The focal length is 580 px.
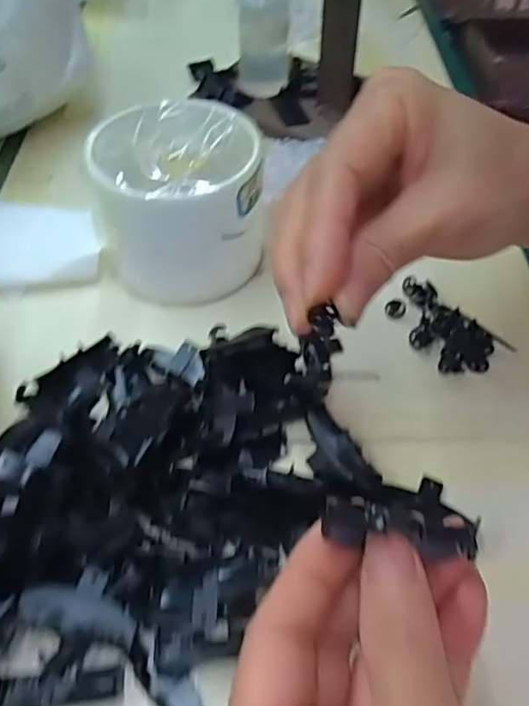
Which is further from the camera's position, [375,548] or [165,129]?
[165,129]

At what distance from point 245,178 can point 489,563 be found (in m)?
0.190

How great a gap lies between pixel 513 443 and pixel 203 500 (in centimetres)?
14.1

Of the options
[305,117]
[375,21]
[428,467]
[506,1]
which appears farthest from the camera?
[506,1]

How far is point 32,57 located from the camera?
1.129 feet

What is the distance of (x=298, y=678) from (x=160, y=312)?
199mm

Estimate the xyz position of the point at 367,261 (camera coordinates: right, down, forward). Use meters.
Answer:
(0.032, -0.029, 0.179)

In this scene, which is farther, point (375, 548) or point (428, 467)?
point (428, 467)

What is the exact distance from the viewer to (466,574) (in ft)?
0.550

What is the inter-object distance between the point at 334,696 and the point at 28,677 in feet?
0.351

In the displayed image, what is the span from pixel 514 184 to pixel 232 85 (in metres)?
0.288

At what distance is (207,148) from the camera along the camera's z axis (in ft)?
0.930

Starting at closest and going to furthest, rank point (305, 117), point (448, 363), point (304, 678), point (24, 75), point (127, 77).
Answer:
1. point (304, 678)
2. point (448, 363)
3. point (24, 75)
4. point (305, 117)
5. point (127, 77)

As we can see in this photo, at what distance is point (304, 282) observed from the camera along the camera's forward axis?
17.1 cm

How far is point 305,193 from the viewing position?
0.605ft

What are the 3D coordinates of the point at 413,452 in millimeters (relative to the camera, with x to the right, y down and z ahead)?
(66, 43, 257)

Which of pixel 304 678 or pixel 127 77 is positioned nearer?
pixel 304 678

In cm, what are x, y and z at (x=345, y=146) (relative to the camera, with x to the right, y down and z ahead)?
(2.5, -6.4, 17.5)

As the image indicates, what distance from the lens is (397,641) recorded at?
14.2 centimetres

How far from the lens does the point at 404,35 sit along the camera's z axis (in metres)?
0.528

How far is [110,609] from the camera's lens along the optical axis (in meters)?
0.198

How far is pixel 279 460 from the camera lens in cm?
25.6

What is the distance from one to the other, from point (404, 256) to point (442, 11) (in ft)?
1.839
